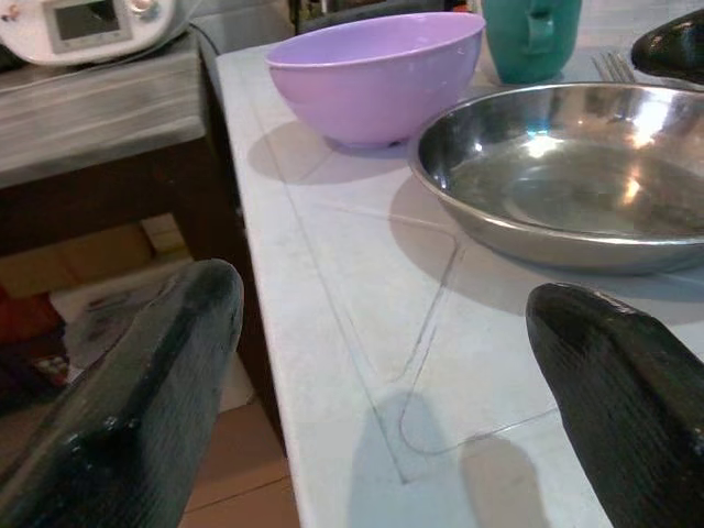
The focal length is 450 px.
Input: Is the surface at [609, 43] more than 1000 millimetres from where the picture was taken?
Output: No.
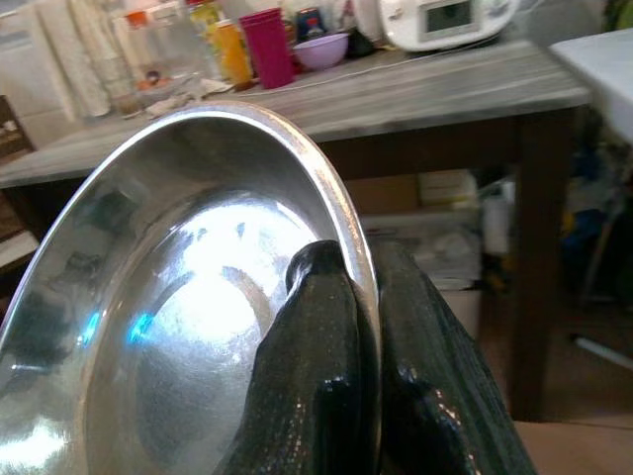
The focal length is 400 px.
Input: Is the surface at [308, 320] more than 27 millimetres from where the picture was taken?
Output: Yes.
